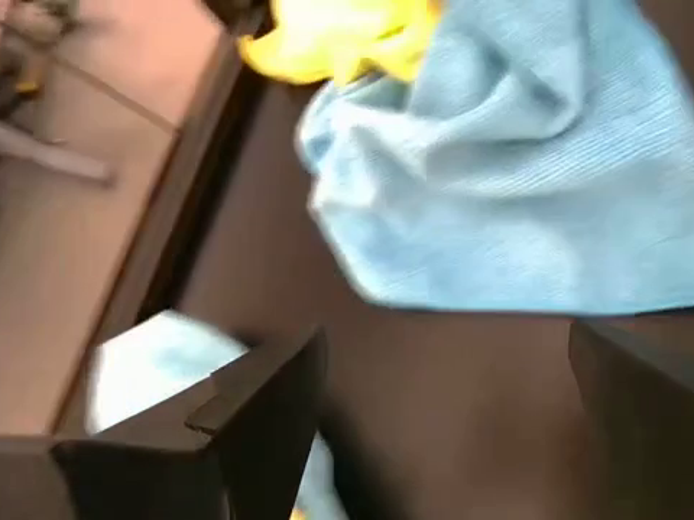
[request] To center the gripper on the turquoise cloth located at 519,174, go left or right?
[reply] Right, that's it.
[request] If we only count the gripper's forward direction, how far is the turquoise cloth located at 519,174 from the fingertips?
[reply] Looks like 0.109 meters.
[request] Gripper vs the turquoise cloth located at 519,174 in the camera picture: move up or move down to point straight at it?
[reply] Nudge it up.
